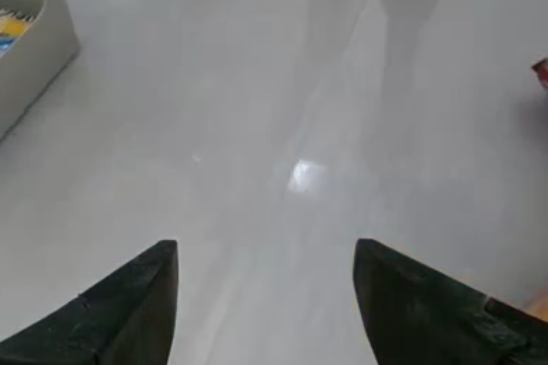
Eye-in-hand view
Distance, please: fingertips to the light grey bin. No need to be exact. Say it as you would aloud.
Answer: thirty centimetres
